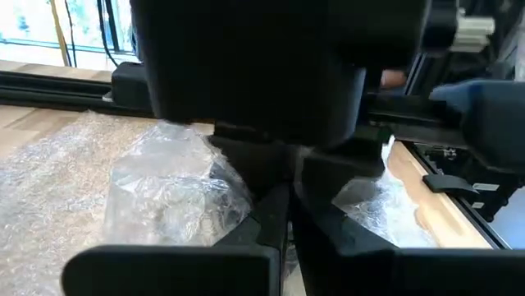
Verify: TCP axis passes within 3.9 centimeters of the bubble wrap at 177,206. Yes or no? No
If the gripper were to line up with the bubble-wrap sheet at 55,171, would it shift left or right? left
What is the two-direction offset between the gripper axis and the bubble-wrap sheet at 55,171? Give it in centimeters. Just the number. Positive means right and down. (-22.2, 5.4)
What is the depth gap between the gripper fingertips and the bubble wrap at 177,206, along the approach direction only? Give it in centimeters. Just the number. 1.6
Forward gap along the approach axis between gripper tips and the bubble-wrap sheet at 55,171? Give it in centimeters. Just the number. 14.5
